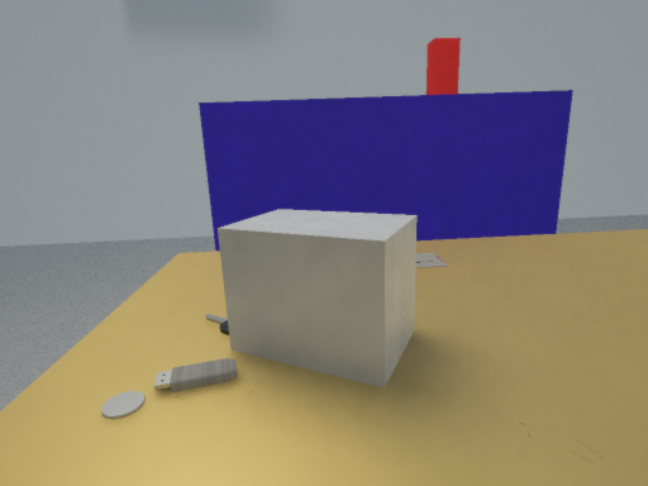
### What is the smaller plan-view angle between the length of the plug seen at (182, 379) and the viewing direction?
About 75°

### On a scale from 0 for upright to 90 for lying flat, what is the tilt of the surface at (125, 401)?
About 90°

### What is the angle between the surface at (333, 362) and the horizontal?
About 90°

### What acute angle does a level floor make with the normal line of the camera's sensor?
About 15°

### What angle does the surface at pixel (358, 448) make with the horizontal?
About 0°

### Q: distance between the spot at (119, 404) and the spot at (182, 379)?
About 0.035 metres

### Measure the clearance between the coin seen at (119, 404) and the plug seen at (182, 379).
About 0.006 metres

